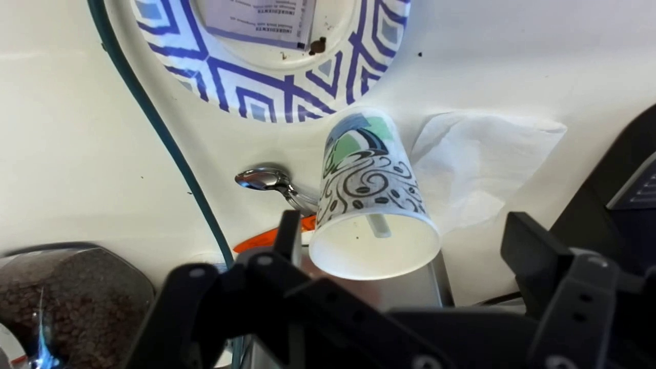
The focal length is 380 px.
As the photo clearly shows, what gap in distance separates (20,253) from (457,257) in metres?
0.545

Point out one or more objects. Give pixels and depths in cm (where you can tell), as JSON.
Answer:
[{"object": "knife", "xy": [378, 226], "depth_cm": 24.4}, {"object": "cable", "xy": [154, 120]}, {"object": "napkin", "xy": [479, 169], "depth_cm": 35.5}]

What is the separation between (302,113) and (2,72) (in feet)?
0.709

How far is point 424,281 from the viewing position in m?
0.442

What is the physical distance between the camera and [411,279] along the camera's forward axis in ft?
1.451

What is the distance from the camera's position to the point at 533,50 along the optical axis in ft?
0.881

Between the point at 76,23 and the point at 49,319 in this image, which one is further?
the point at 49,319

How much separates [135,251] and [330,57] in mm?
358

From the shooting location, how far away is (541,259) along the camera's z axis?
0.428 ft

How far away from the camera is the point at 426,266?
0.455 m

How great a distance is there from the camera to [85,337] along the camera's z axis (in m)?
0.402

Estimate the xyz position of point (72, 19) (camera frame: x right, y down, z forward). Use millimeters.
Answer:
(-165, -107, 241)

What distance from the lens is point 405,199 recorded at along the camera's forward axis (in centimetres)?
23.3

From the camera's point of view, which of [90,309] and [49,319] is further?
[90,309]

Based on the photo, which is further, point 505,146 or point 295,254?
point 505,146

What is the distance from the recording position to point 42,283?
14.75 inches

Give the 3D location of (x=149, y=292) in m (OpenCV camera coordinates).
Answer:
(-0.249, 0.148, 0.520)

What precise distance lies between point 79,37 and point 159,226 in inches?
8.88
